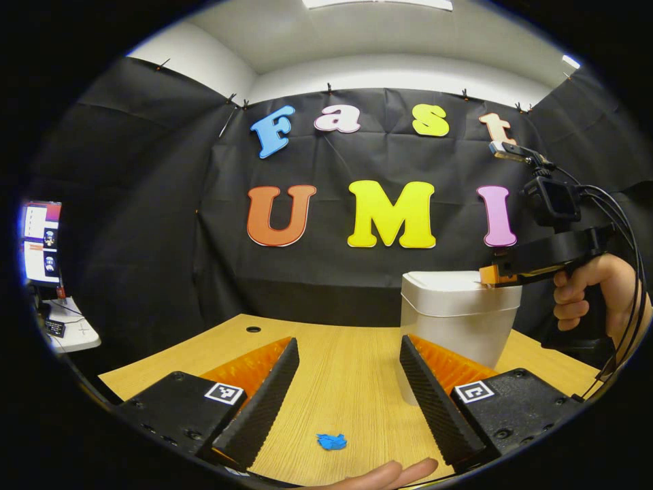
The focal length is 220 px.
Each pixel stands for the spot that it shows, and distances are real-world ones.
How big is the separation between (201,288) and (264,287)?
1.076 feet

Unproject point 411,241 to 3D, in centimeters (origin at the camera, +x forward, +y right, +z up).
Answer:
(80.0, 33.1, 1.5)

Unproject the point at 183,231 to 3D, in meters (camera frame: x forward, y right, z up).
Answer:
(0.813, -0.636, 0.073)

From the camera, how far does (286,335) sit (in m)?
0.63

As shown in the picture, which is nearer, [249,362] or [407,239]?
[249,362]

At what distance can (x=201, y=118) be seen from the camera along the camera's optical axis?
30.75 inches

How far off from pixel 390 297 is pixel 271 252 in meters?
0.52

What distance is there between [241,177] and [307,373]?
37.44 inches

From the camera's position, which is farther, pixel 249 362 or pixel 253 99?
pixel 253 99

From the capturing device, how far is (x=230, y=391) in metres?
0.07

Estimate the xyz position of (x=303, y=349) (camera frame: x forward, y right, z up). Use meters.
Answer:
(0.546, -0.074, -0.331)

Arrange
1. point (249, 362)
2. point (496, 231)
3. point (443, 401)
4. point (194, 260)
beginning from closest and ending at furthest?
point (443, 401) < point (249, 362) < point (496, 231) < point (194, 260)

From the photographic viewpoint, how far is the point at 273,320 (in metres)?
0.76

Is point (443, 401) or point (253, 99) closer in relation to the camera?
point (443, 401)

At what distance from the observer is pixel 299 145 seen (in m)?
0.95

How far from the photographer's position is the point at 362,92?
0.94m

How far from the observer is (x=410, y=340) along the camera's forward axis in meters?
0.13

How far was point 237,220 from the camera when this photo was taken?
0.92 metres

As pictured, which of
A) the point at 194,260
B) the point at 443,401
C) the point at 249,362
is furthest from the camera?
the point at 194,260

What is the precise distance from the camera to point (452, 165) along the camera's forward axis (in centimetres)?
81.0

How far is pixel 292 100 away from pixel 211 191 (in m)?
0.75

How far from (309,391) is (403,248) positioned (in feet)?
2.13

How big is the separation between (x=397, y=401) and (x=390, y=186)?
85.6cm
